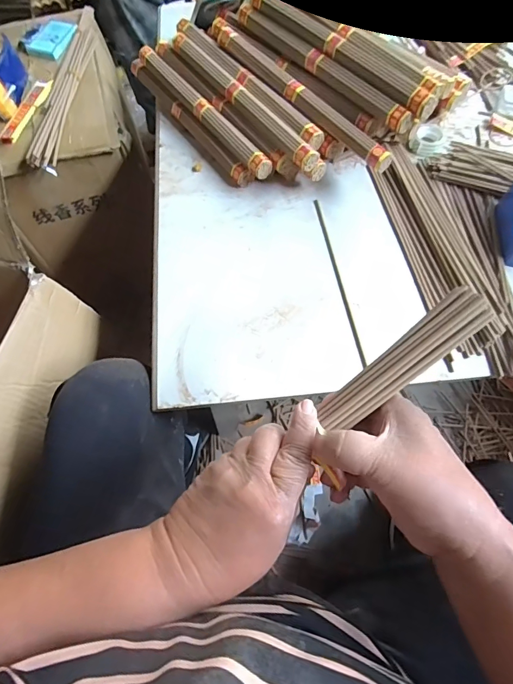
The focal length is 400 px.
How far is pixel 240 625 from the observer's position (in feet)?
0.692

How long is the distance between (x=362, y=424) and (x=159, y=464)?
24.0cm

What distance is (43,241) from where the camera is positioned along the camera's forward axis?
768 mm

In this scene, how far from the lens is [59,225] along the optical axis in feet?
2.479

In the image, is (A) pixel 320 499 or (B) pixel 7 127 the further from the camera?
(A) pixel 320 499

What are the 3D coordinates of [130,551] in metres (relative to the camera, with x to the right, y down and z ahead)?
(-0.074, 0.123, 0.237)

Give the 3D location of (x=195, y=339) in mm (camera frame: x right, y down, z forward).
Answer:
(-70, -3, 459)

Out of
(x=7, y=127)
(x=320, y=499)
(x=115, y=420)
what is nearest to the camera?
(x=115, y=420)

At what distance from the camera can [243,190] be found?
55.5 centimetres

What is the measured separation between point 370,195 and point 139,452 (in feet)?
1.405

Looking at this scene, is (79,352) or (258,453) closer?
(258,453)

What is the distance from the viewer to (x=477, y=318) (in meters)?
0.247

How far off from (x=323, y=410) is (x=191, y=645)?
0.147m

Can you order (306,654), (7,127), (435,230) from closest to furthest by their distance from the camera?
(306,654) < (435,230) < (7,127)

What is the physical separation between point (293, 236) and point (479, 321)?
311mm

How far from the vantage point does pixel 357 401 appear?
0.261 m

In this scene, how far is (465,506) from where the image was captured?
0.210 m

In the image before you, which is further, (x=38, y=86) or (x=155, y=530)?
(x=38, y=86)

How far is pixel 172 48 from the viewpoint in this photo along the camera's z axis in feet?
2.007

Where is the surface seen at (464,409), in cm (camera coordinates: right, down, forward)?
(43.4, 14.1, 83.9)

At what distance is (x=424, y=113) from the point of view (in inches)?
18.46

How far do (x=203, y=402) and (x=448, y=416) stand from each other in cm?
62.5

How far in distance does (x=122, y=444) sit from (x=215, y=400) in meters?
0.101
